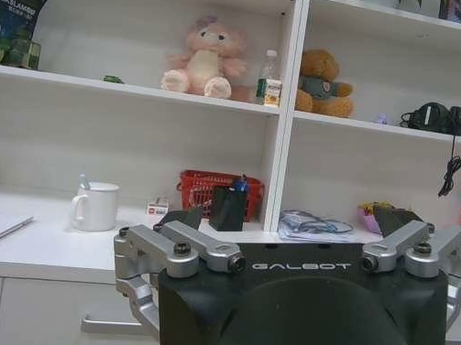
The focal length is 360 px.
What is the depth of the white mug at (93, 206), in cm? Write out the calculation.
Real span ≈ 10.9 cm
Edges: (91, 231), (97, 182)
Span in pixels = √((97 − 91)² + (231 − 182)²) = 49 px
Distance from the camera = focal length × real span ÷ span in pixels = 360 × 10.9 ÷ 49 = 80.1 cm
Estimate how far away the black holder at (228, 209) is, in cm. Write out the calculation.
Real span ≈ 9.2 cm
Edges: (211, 207), (244, 211)
Span in pixels = √((244 − 211)² + (211 − 207)²) = 33 px
Distance from the camera = focal length × real span ÷ span in pixels = 360 × 9.2 ÷ 33 = 100.4 cm
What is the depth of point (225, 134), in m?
1.213
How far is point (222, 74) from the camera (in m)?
1.091
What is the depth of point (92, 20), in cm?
114.1
